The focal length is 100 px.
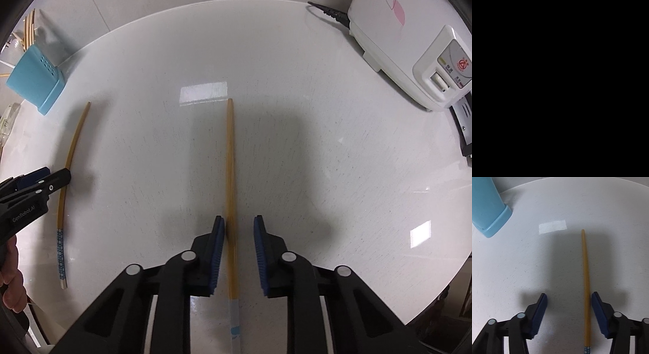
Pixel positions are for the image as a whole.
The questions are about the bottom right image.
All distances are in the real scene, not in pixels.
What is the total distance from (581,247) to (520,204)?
16.9 cm

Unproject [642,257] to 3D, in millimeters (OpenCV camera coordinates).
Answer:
(133, -14, 131)

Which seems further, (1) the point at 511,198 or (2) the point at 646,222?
(1) the point at 511,198

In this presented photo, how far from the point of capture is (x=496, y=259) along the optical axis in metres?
0.155

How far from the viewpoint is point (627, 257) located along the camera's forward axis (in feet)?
0.441

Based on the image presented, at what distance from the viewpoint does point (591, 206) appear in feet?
0.560

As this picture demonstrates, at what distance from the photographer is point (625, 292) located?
120 millimetres

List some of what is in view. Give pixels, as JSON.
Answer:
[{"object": "blue utensil holder", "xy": [479, 201]}]

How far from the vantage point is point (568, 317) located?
11.8 cm

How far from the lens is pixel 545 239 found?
15.5cm

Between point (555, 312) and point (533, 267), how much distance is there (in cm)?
6.7

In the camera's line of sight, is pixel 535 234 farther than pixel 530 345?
Yes

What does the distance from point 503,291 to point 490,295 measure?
0.030 m

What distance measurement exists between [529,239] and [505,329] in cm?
13.1

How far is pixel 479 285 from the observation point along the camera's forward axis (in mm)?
144

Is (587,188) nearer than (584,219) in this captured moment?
No

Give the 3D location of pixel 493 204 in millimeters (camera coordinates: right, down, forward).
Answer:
(-120, -107, 131)

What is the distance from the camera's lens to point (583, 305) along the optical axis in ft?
0.398
